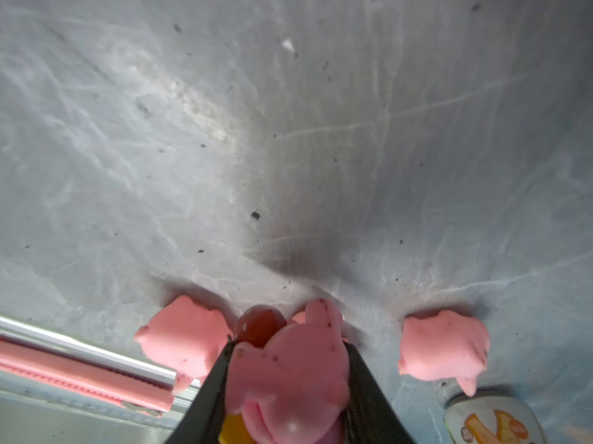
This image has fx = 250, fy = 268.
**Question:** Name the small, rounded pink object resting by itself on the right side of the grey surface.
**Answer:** A pink toy pig

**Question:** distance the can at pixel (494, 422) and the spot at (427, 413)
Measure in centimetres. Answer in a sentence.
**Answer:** That's roughly 6.8 cm.

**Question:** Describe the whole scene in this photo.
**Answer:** A dark gripper at the bottom of the view is holding a pink, rubbery-looking toy above a scuffed, marbled grey surface. Similar pink toys lie to its left and right, with a red rounded item and a bit of yellow close to the gripper. A pink strip in a pale or metallic track runs along the lower left, and a rounded item with an orange design sits at the lower right.

